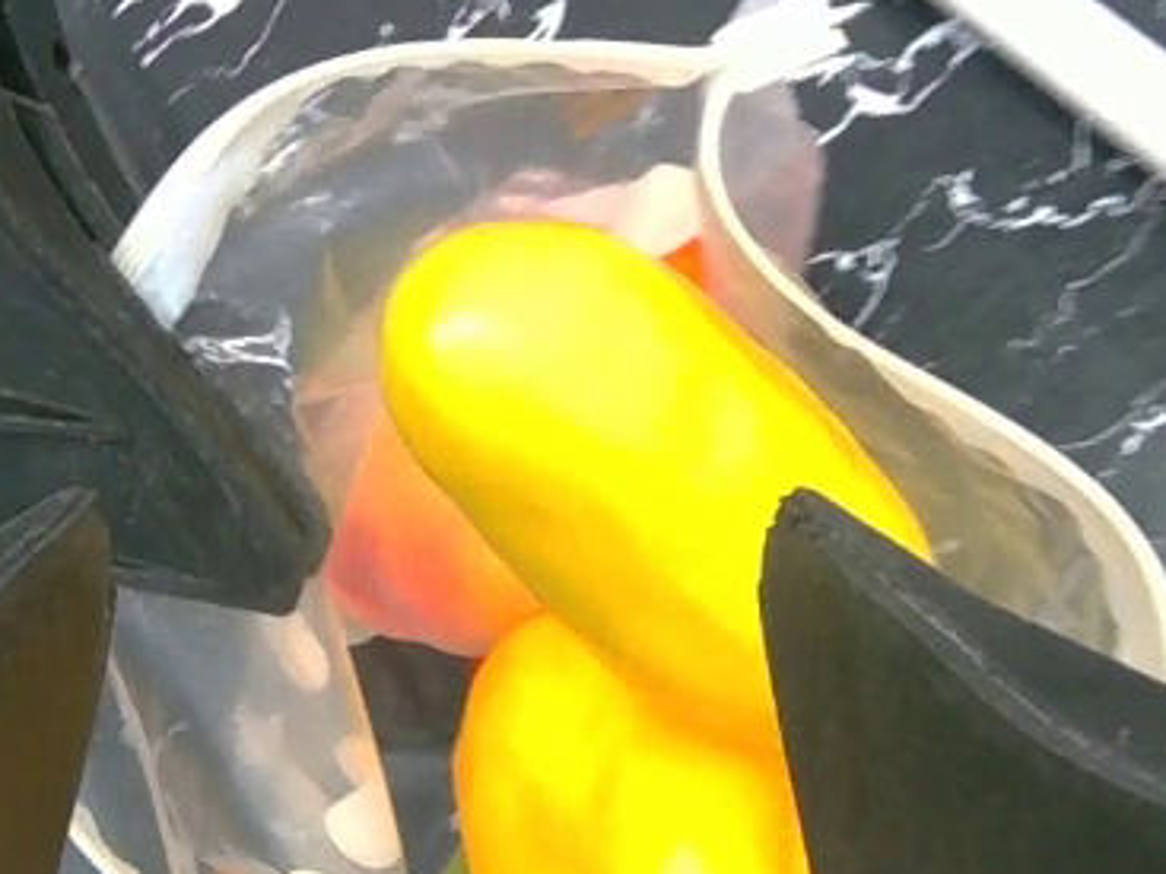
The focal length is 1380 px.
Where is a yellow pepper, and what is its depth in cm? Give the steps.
Position in the image: (611, 427)
Edge pixels: (525, 585), (745, 334)
Size in pixels = √((745 − 525)² + (585 − 334)²) = 334 px
Real size ≈ 5.0 cm
Distance from the camera = focal length × real size ÷ size in pixels = 1380 × 5.0 ÷ 334 = 20.7 cm
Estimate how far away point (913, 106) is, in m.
0.42
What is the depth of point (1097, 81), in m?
0.38
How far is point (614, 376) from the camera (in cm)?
19.2
